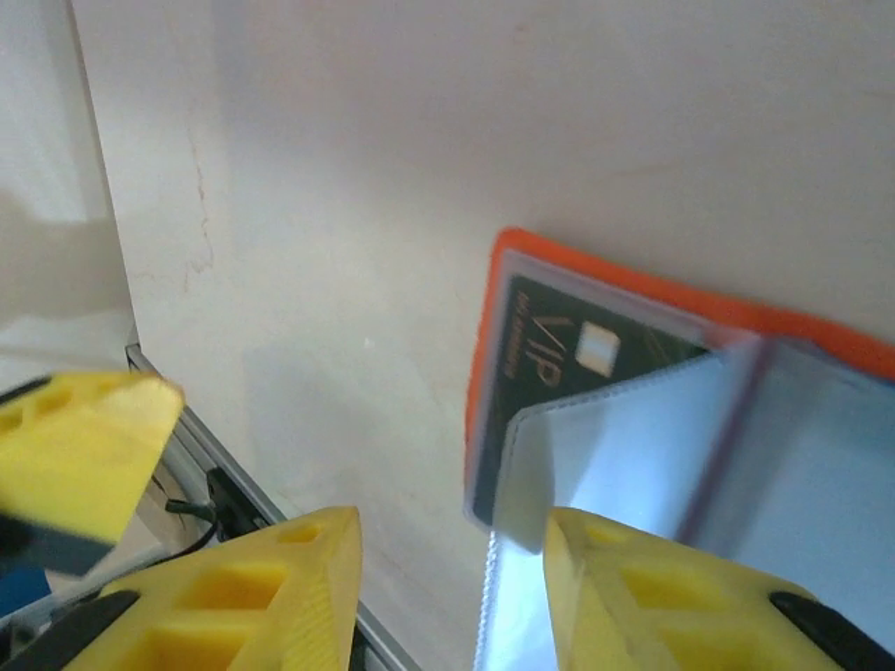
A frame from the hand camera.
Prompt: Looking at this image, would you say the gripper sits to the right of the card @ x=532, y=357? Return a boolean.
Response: False

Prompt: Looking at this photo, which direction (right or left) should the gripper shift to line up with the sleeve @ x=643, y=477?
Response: Right

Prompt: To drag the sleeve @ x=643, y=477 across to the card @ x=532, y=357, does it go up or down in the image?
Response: Up

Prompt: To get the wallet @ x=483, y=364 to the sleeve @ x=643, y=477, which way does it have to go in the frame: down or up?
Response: Down

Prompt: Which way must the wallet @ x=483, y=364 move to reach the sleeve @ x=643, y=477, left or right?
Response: Right

